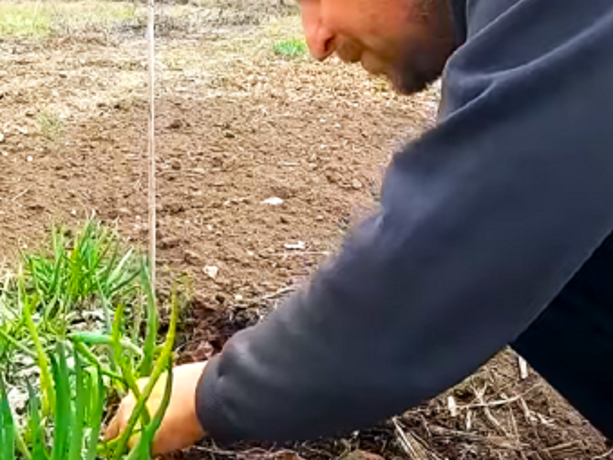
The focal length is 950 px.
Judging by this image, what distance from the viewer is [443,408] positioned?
1.92 m

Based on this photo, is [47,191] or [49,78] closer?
[47,191]

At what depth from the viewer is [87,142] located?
4.06 metres

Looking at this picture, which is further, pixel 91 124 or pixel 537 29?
pixel 91 124

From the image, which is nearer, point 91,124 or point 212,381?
point 212,381

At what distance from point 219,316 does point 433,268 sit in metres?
1.25

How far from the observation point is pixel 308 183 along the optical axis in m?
3.50

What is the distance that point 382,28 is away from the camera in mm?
1142

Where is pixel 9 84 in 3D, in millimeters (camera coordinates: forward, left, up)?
(5950, 1896, 934)

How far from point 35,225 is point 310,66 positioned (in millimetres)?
5257

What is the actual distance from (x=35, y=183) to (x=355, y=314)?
2.60 m

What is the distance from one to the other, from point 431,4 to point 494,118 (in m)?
0.33

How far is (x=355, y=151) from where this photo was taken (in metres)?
4.22

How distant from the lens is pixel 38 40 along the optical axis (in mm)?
9814

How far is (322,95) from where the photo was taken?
19.7 ft

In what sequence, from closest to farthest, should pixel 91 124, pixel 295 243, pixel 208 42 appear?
pixel 295 243, pixel 91 124, pixel 208 42

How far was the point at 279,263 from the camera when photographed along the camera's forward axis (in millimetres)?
2573

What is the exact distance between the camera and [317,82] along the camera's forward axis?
22.1 ft

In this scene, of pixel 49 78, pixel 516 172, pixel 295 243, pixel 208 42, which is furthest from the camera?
pixel 208 42

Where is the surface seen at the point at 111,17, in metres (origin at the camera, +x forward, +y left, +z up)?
(13.94, 2.89, 3.16)

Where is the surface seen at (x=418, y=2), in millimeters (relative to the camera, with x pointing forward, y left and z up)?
(1102, -126, 258)

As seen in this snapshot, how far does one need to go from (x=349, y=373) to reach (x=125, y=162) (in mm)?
2965

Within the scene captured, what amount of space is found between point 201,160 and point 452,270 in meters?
3.00
